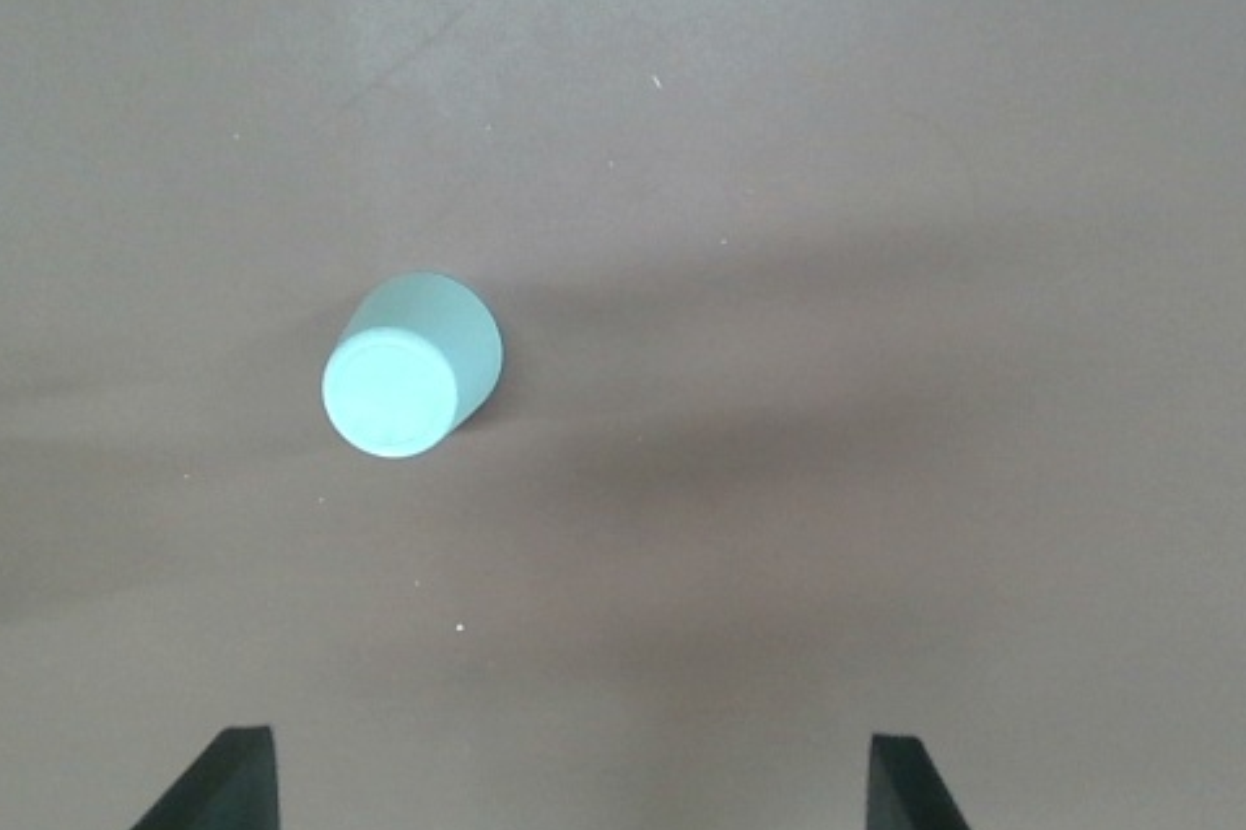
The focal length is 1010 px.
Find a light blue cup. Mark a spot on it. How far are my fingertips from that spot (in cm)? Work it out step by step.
Where the fingertips would meet: at (581, 758), depth ≈ 16.4 cm
Light blue cup: at (414, 364), depth ≈ 41.2 cm
Ahead = object depth − fingertip depth = 41.2 − 16.4 = 24.8 cm
Right of the fingertips ≈ -8.5 cm
Down from the fingertips ≈ -7.2 cm
Straight-line distance = √(ahead² + right² + down²) = √(24.8² + (-8.5)² + (-7.2)²) = 27.2 cm
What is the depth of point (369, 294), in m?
0.48
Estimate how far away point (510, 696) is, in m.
0.55
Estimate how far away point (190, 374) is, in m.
0.50
